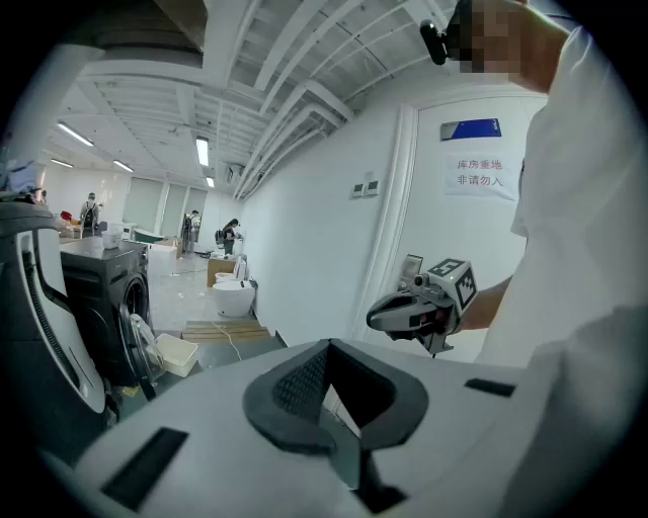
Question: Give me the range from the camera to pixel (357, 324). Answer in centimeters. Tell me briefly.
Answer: 76.2 cm.

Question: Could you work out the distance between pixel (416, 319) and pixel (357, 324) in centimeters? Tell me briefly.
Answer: About 61.7 cm apart.

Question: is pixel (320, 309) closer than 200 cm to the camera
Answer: yes

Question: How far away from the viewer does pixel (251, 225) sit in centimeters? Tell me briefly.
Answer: About 333.0 cm.

